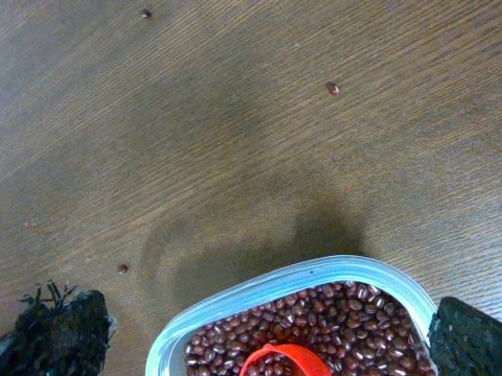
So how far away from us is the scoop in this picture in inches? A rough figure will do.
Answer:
Its depth is about 7 inches.
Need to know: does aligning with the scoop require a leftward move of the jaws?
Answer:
no
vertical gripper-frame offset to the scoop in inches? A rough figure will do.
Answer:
Roughly 4 inches down.
